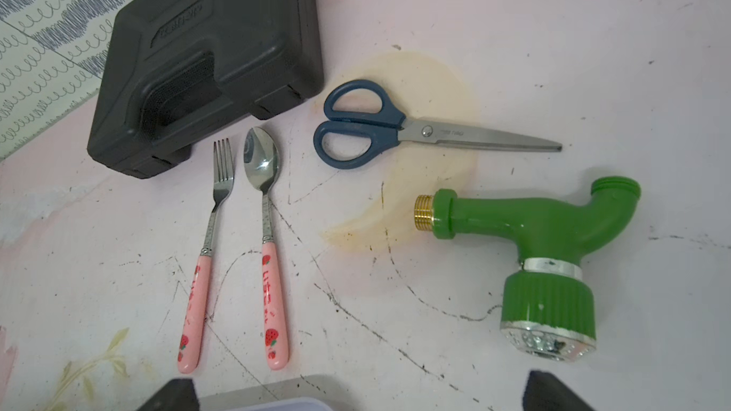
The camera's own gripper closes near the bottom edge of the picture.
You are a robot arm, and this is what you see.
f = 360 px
Lateral offset, tool tip to the pink-handled fork located at (x=203, y=266)? Reply in plain English.
127 millimetres to the left, more or less.
Is it a move to the right to line the TCP up with the green hose nozzle located at (x=541, y=254)? True or false?
true
remaining TCP advance to the pink-handled fork located at (x=203, y=266)? Reply in plain English.
174 millimetres forward.
Along the approach direction, how far must the gripper still advance to reach the green hose nozzle located at (x=541, y=254)? Reply in plain English.
77 millimetres or so.
